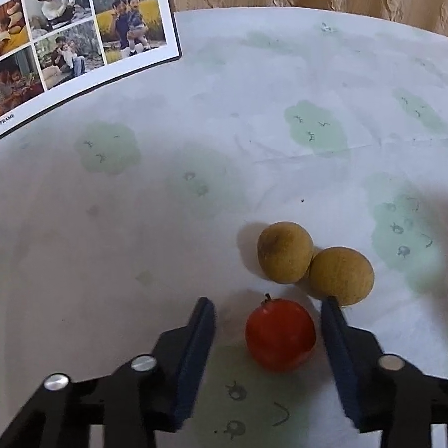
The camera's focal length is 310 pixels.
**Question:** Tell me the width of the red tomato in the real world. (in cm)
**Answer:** 2.7 centimeters

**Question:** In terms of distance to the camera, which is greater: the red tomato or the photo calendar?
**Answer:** The photo calendar

